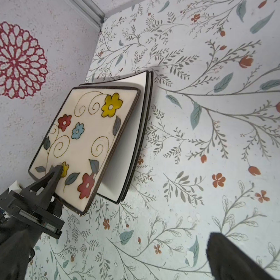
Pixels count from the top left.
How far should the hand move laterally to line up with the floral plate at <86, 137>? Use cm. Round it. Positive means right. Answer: -6
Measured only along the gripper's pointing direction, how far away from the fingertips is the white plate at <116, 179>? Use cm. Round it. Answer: 18
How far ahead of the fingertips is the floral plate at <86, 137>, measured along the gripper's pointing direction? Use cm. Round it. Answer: 26
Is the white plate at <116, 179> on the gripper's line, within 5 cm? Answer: no
